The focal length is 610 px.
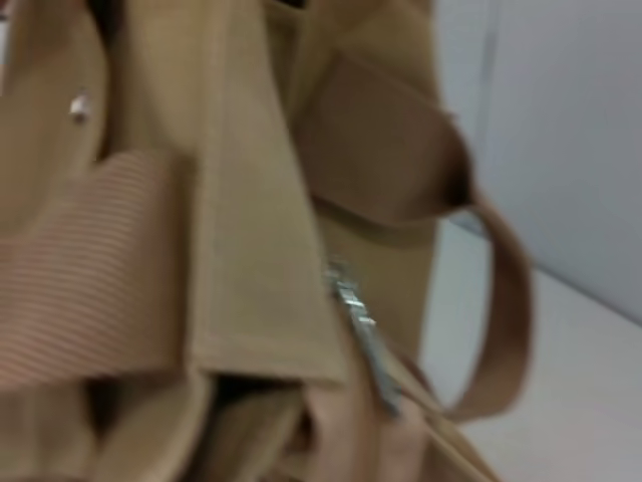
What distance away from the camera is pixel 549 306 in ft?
1.874

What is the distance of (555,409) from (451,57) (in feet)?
1.367

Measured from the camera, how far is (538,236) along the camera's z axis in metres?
0.634

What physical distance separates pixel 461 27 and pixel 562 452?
0.458 m

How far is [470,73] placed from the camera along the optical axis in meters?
0.675

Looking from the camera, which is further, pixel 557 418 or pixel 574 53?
pixel 574 53

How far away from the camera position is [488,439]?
42.1cm

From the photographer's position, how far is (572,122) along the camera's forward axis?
56.9cm

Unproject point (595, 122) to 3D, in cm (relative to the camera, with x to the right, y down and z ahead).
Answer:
(24.0, -10.8, 55.0)

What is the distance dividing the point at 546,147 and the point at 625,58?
0.110m

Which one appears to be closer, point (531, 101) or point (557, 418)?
point (557, 418)

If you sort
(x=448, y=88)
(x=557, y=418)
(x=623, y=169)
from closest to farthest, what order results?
(x=557, y=418)
(x=623, y=169)
(x=448, y=88)

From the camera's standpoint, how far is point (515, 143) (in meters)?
0.633

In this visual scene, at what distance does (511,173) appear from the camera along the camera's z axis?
648mm

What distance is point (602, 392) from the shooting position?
0.464 metres

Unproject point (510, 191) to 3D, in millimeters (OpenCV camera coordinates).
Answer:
(196, -55, 655)

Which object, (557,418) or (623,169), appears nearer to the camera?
(557,418)

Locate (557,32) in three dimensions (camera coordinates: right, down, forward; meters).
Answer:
(0.211, -0.193, 0.563)

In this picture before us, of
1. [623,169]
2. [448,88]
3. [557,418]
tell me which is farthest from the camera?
[448,88]

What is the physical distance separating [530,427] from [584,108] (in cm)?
29.5

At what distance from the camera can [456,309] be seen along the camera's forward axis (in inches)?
22.55

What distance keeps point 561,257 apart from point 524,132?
0.433 ft

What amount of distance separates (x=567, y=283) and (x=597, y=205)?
0.089 meters
